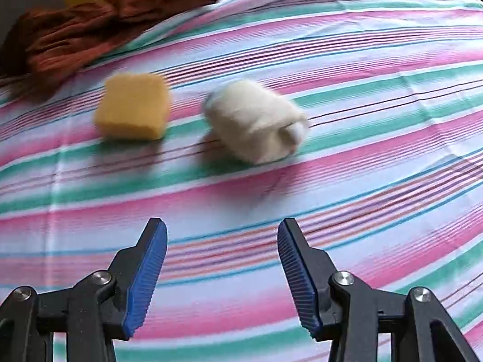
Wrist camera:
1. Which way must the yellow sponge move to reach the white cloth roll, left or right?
right
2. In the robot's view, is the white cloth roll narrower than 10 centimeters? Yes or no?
yes
